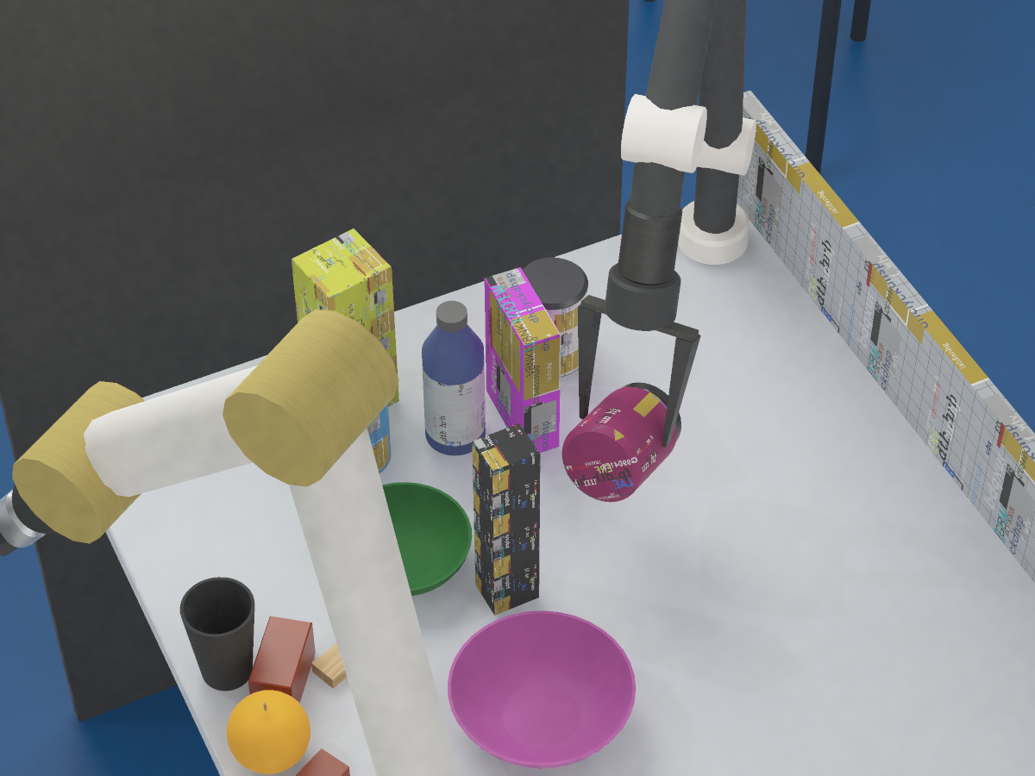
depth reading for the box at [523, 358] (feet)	7.7
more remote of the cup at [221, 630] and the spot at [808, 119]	spot at [808, 119]
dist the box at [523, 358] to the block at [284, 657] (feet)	1.2
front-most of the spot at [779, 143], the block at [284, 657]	block at [284, 657]
